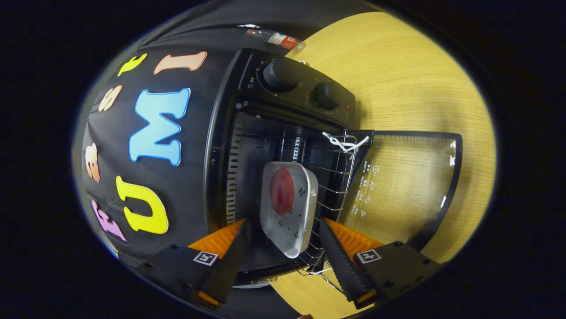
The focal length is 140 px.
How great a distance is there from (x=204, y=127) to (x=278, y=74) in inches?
20.37

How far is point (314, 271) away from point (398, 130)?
278 millimetres

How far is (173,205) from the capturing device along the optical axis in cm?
45.4

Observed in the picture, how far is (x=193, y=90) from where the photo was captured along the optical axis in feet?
1.448

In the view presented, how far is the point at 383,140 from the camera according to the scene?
0.159 meters

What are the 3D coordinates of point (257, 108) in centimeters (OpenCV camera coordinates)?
(-2.4, -5.2, 10.8)

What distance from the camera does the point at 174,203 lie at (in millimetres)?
456

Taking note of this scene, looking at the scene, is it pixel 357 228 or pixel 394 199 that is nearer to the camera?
pixel 394 199

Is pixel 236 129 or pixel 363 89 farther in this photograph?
pixel 363 89

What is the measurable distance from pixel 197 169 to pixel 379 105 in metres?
0.600

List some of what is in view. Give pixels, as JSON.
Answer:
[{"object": "glass door", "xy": [402, 177]}, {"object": "toaster oven", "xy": [283, 133]}, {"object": "white tray", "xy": [289, 208]}, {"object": "wooden table", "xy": [398, 75]}, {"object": "wire rack", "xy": [334, 186]}]

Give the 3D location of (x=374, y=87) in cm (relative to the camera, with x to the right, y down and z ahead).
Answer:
(13.5, -13.6, 16.1)

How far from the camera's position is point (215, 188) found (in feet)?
0.331

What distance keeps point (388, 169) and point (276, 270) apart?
229mm

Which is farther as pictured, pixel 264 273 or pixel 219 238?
pixel 264 273

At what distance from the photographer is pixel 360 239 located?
0.092 meters

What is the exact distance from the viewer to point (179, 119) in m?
0.438

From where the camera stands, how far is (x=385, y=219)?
0.465ft
